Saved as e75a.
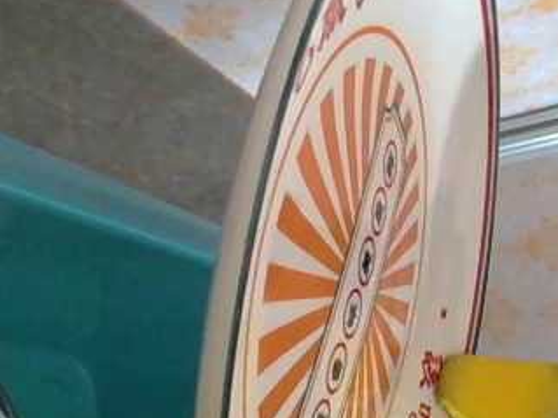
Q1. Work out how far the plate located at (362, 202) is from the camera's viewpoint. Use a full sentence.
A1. Relative to the camera, the plate located at (362, 202) sits at a depth of 6.1 inches.

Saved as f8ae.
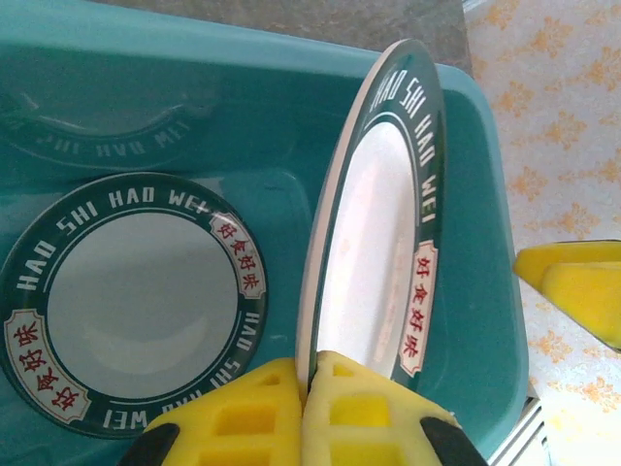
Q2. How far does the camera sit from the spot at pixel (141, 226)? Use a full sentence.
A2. From the viewpoint of this photo, the spot at pixel (141, 226) is 10.5 inches away.

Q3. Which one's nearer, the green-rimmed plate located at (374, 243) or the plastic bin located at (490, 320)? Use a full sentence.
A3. Between the plastic bin located at (490, 320) and the green-rimmed plate located at (374, 243), the nearer to the camera turns out to be the green-rimmed plate.

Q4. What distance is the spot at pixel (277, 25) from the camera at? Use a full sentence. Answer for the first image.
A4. The spot at pixel (277, 25) appears at a camera distance of 23.4 inches.

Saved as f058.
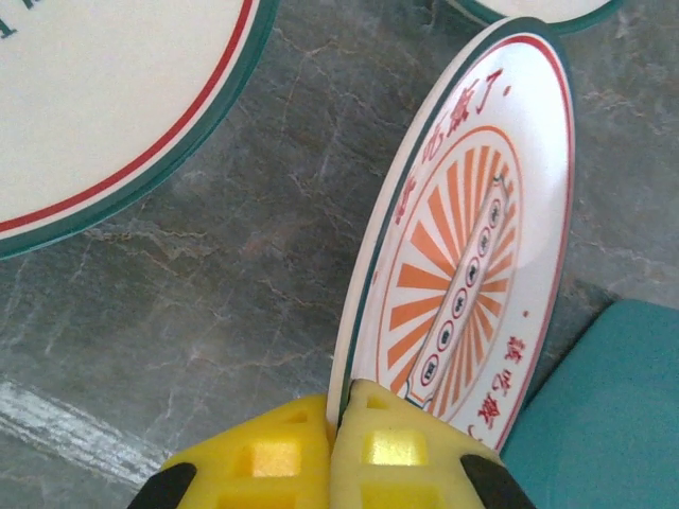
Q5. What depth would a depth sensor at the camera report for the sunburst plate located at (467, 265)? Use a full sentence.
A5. The camera sees the sunburst plate located at (467, 265) at a depth of 6.2 inches.

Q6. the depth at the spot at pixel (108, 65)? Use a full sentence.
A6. Along the camera's viewing axis, the spot at pixel (108, 65) is 4.0 inches out.

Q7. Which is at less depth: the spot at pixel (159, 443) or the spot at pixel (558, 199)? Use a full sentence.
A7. Comparing the spot at pixel (159, 443) with the spot at pixel (558, 199), the nearer to the camera is the spot at pixel (159, 443).

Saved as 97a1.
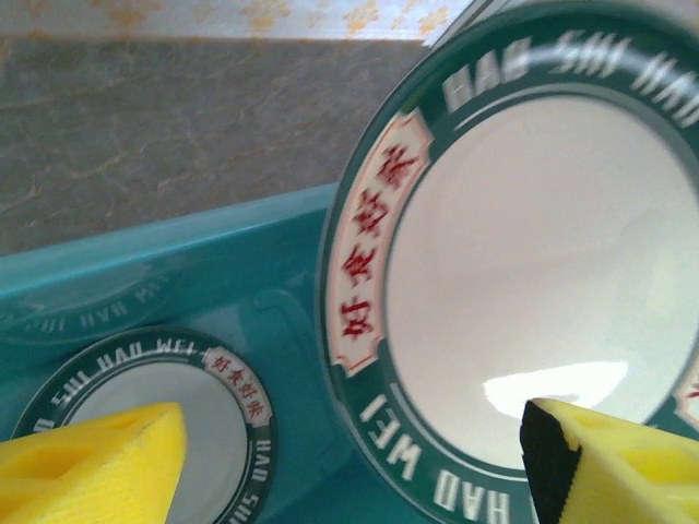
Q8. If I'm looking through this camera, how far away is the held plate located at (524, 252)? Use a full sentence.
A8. The camera is separated from the held plate located at (524, 252) by 6.1 inches.

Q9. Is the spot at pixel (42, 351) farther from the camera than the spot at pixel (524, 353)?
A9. yes

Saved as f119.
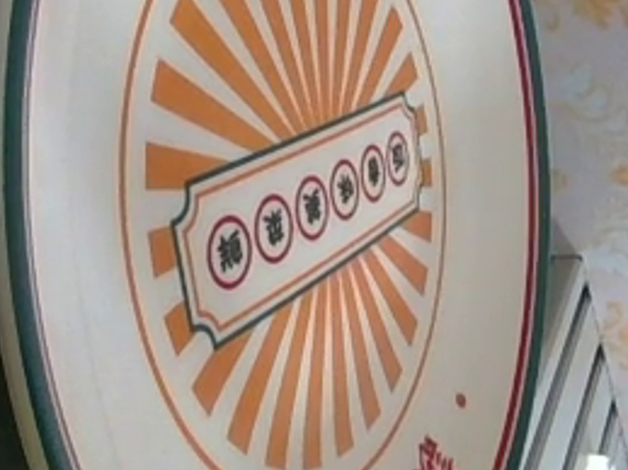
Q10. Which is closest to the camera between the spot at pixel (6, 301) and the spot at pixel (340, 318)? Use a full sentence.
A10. The spot at pixel (6, 301) and the spot at pixel (340, 318) differ in depth, and the closer of them is the spot at pixel (6, 301).

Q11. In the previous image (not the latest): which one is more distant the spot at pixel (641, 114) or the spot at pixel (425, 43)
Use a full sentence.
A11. Of the spot at pixel (641, 114) and the spot at pixel (425, 43), the one farther from the camera is the spot at pixel (425, 43).

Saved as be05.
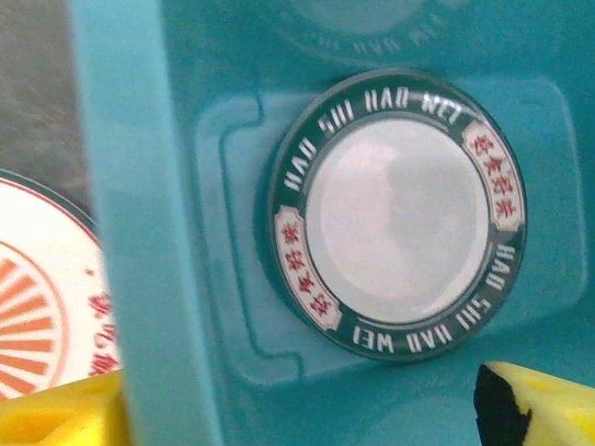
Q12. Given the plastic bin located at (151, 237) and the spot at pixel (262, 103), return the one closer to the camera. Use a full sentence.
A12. Checking the plastic bin located at (151, 237) against the spot at pixel (262, 103), the one with less depth is the plastic bin located at (151, 237).

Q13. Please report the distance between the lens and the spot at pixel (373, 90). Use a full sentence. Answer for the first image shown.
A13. Along the camera's viewing axis, the spot at pixel (373, 90) is 5.9 inches out.

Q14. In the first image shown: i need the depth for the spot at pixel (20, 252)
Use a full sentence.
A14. The estimated depth of the spot at pixel (20, 252) from the camera is 8.9 inches.

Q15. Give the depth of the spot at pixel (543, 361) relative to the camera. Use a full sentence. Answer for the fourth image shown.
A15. Looking through the camera, the spot at pixel (543, 361) is about 6.5 inches away.

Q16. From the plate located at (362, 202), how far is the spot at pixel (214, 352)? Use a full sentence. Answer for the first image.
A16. The estimated distance from the spot at pixel (214, 352) to the plate located at (362, 202) is 3.2 inches.

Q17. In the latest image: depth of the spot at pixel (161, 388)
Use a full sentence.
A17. The spot at pixel (161, 388) appears at a camera distance of 2.8 inches.

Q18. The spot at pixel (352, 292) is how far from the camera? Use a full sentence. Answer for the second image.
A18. As far as I can tell, the spot at pixel (352, 292) is 6.2 inches from the camera.

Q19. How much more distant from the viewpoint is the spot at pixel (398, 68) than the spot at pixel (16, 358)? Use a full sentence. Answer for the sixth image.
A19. The depth of the spot at pixel (398, 68) minus the depth of the spot at pixel (16, 358) comes out to 1.9 inches.

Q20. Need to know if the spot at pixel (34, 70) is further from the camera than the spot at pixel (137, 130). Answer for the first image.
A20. no

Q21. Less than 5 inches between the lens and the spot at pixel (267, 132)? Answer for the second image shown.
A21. no

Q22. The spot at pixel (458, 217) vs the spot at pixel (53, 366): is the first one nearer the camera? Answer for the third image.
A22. no

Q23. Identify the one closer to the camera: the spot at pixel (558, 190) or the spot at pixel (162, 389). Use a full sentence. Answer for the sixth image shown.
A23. From the camera's viewpoint, the closer of the spot at pixel (558, 190) and the spot at pixel (162, 389) is the spot at pixel (162, 389).

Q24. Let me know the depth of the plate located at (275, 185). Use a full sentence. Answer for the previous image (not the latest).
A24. The picture puts the plate located at (275, 185) at a depth of 6.2 inches.

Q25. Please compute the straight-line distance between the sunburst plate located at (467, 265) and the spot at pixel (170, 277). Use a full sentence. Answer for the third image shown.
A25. In the real scene, the sunburst plate located at (467, 265) and the spot at pixel (170, 277) are separated by 4.1 inches, point to point.

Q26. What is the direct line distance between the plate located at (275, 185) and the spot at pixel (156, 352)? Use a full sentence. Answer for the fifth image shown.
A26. The vector from the plate located at (275, 185) to the spot at pixel (156, 352) has a length of 1.5 inches.

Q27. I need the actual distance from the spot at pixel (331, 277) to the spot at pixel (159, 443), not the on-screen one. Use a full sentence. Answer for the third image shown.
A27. The real-world distance between the spot at pixel (331, 277) and the spot at pixel (159, 443) is approximately 3.2 inches.

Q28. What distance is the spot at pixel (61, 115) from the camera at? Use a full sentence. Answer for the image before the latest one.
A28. The estimated depth of the spot at pixel (61, 115) from the camera is 4.2 inches.

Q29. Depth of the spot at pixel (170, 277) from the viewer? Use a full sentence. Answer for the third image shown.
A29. Seen from the camera, the spot at pixel (170, 277) lies at a depth of 5.1 inches.

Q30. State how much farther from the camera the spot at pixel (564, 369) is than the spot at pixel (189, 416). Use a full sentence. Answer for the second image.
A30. The spot at pixel (564, 369) is more remote from the camera than the spot at pixel (189, 416) by 22.9 inches.

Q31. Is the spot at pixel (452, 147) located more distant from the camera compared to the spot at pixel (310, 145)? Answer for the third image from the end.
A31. no

